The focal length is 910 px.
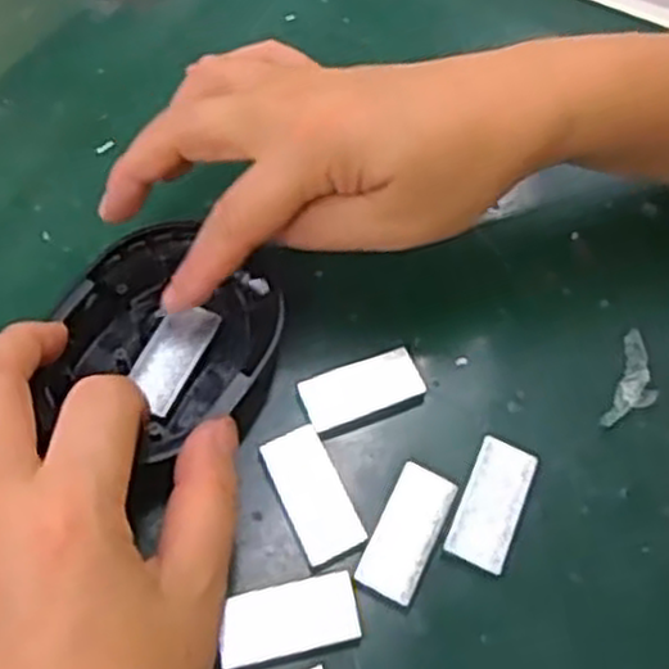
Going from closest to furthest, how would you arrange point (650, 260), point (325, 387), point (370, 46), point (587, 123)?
1. point (587, 123)
2. point (325, 387)
3. point (650, 260)
4. point (370, 46)

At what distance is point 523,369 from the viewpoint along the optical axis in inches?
13.55

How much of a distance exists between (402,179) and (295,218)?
40 mm

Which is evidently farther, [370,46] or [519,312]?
[370,46]

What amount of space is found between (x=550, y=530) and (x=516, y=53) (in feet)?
0.538

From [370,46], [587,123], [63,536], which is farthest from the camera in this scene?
[370,46]

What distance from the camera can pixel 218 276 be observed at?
0.305 metres

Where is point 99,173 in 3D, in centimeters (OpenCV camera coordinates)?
(-9.7, -6.7, 37.1)

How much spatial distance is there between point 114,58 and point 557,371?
0.778 ft

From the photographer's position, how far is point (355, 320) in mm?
351

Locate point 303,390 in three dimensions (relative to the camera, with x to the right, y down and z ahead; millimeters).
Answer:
(-11, 18, 328)

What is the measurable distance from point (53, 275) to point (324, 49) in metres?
0.167

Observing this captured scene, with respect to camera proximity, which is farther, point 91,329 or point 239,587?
point 91,329

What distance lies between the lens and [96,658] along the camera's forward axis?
0.771ft

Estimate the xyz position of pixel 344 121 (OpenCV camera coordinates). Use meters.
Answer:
(0.003, -0.070, 0.288)

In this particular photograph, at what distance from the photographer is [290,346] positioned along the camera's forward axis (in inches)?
13.37

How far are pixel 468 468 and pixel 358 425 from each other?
40 millimetres

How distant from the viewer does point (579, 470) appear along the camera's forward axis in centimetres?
32.5

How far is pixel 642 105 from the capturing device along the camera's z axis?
0.303 meters

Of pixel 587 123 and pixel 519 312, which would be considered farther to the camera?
pixel 519 312

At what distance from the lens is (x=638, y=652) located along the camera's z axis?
302 millimetres

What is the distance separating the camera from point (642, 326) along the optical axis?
35.6 cm

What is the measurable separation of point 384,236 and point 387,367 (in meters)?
0.054
